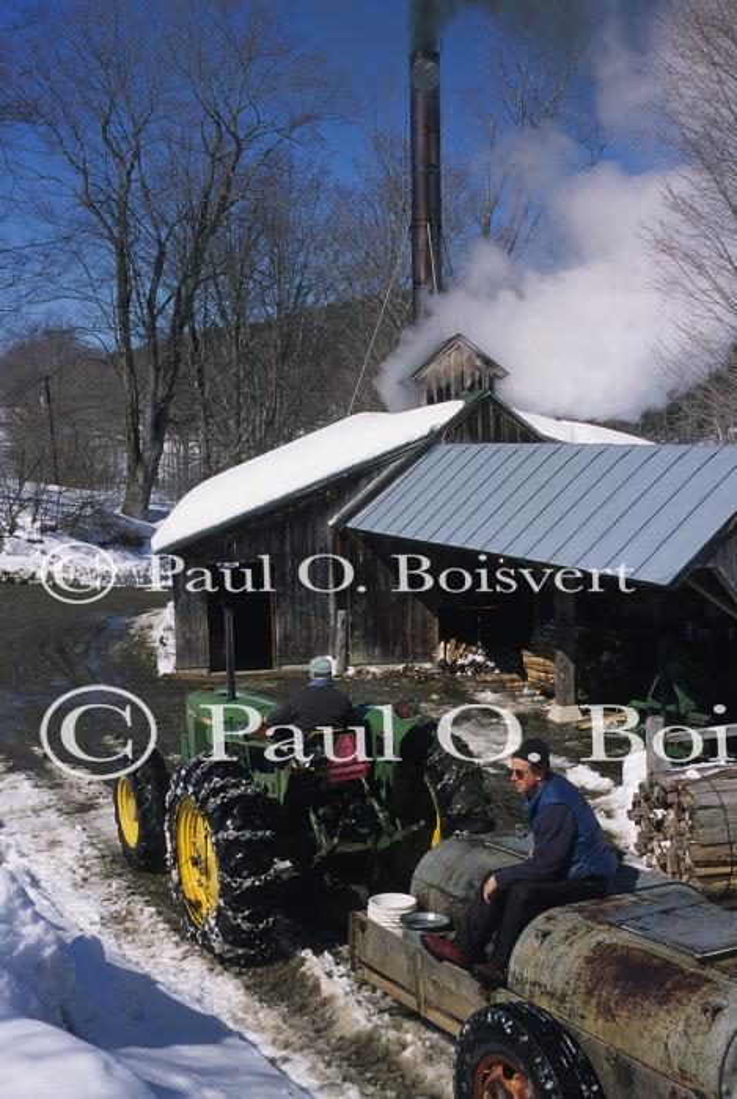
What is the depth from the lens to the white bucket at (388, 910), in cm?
635.2
